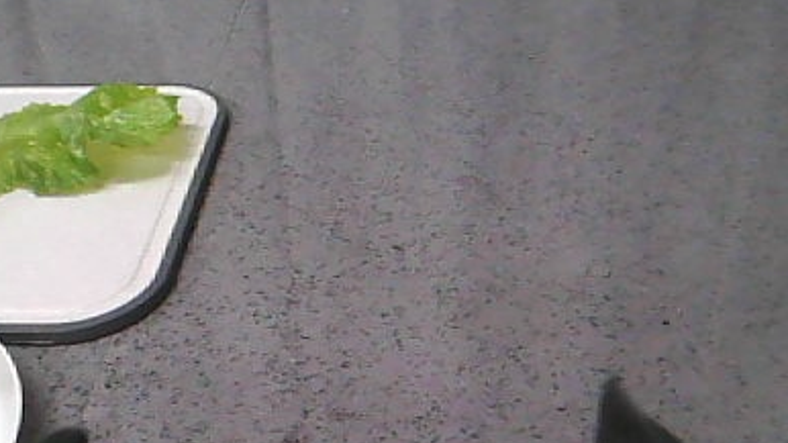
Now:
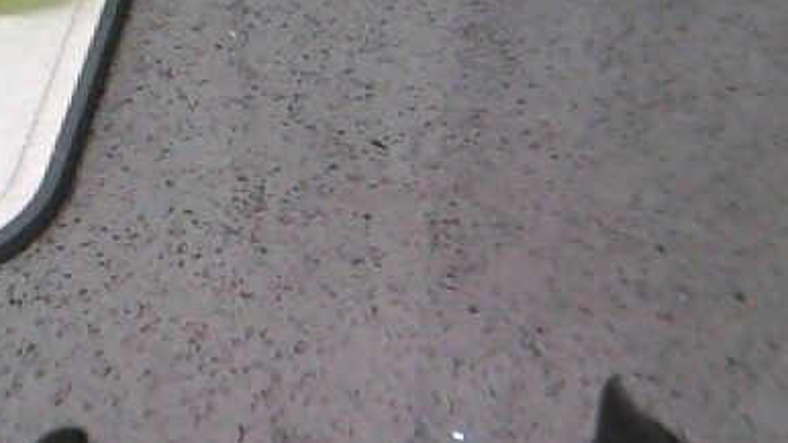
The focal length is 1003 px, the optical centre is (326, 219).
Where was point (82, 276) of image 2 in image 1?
[186, 332]
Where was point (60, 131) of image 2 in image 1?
[166, 246]
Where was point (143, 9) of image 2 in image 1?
[221, 178]
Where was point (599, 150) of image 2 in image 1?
[560, 244]
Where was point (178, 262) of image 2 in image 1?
[254, 321]
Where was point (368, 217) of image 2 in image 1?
[392, 289]
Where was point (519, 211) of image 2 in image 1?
[503, 281]
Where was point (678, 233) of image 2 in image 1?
[622, 290]
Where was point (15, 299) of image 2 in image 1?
[139, 346]
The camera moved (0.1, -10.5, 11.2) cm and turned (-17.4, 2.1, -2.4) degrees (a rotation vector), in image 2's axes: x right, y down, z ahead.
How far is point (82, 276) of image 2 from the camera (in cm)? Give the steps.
Same point in image 1: (186, 332)
Lens distortion: small
Corrected for the turn = (186, 332) rotated by (17.4, -2.1, 2.4) degrees = (148, 17)
Shift in y = 17 - 276 = -259 px
Pixels from centre = 17 - 219 = -202 px
Depth = (focal length * move down - pixels from centre * move ahead) / shift = (1003 * (-10.5) - (-202) * 11.2) / (-259) = (-10531.5 - (-2262.4)) / (-259) = -8269.1 / (-259) = 31.9 cm
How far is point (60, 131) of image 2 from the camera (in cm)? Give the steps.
Same point in image 1: (166, 246)
Lens distortion: small
Corrected for the turn = (166, 246) rotated by (17.4, -2.1, 2.4) degrees = (126, -75)
Shift in y = -75 - 131 = -206 px
Pixels from centre = -75 - 219 = -294 px
Depth = (focal length * move down - pixels from centre * move ahead) / shift = (1003 * (-10.5) - (-294) * 11.2) / (-206) = (-10531.5 - (-3292.8)) / (-206) = -7238.7 / (-206) = 35.1 cm
